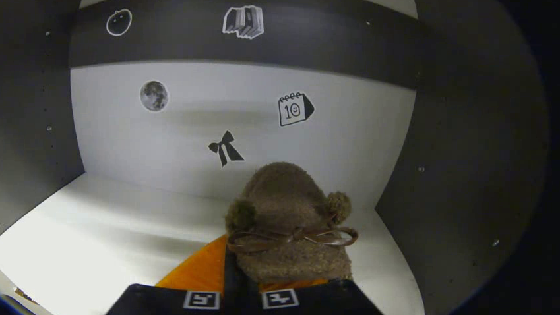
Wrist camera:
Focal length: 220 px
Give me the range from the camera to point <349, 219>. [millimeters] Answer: 292mm
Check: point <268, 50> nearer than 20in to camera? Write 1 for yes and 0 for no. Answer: 1
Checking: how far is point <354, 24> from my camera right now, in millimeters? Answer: 198mm
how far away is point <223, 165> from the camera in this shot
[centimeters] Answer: 26.9cm
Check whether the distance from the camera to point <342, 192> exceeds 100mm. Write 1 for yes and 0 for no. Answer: 1
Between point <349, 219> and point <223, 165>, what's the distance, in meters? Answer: 0.203m
